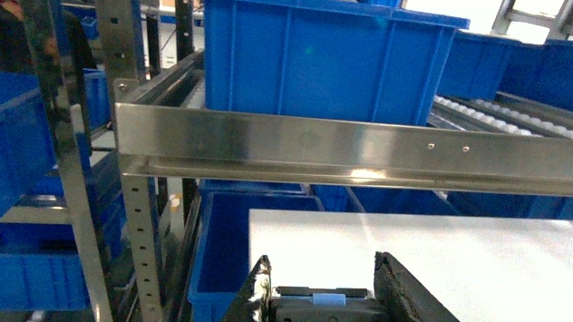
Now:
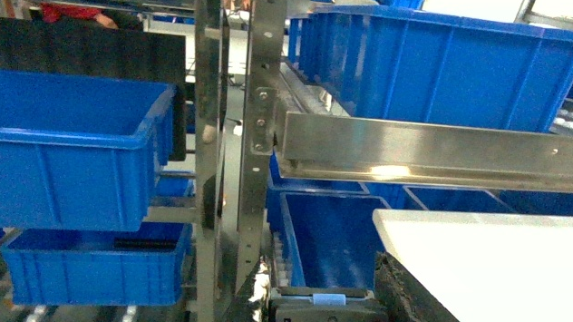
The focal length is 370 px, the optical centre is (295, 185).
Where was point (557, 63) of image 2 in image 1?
[420, 49]
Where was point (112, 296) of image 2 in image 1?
[16, 300]
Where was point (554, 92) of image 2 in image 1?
[423, 79]
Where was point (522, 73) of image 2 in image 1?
[382, 59]
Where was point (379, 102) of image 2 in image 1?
[224, 92]
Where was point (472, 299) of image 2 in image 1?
hidden
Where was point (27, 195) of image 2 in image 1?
out of view
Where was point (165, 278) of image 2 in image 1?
[72, 281]
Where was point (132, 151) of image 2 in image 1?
out of view
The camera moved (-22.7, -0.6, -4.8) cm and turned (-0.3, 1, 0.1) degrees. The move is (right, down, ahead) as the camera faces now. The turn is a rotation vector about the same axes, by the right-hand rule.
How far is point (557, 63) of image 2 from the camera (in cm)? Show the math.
In image 1: (420, 49)
Lens distortion: small
With the camera's turn undone = (420, 49) rotated by (0.3, -1, -0.1) degrees = (413, 47)
Disparity in x = 413 − 557 = -144 px
Pixels from centre = 413 − 295 = 118 px
Depth = (focal length × move right − pixels from centre × move ahead) ÷ disparity = (370 × (-22.7) − 118 × (-4.8)) ÷ (-144) = (-8399 − (-566.4)) ÷ (-144) = -7832.6 ÷ (-144) = 54.4 cm
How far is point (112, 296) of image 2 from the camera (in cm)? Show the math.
In image 1: (16, 300)
Lens distortion: small
With the camera's turn undone = (16, 300) rotated by (0.3, -1, -0.1) degrees = (6, 300)
Disparity in x = 6 − 112 = -106 px
Pixels from centre = 6 − 295 = -289 px
Depth = (focal length × move right − pixels from centre × move ahead) ÷ disparity = (370 × (-22.7) − (-289) × (-4.8)) ÷ (-106) = (-8399 − 1387.2) ÷ (-106) = -9786.2 ÷ (-106) = 92.3 cm
